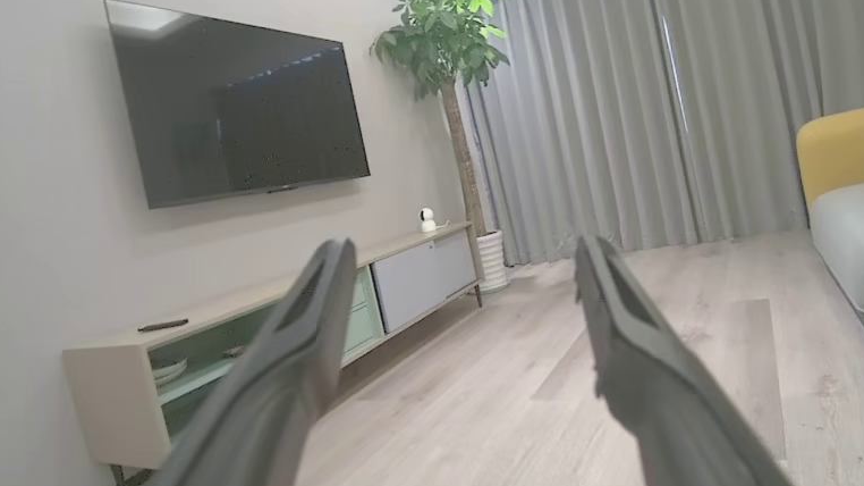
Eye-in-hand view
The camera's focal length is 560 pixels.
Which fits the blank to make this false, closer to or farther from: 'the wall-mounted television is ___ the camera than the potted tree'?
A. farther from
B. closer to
A.
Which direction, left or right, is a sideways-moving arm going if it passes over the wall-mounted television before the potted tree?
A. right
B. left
A.
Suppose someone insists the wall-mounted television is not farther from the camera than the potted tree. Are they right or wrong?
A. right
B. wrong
A.
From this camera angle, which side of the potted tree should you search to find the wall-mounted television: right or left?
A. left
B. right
A.
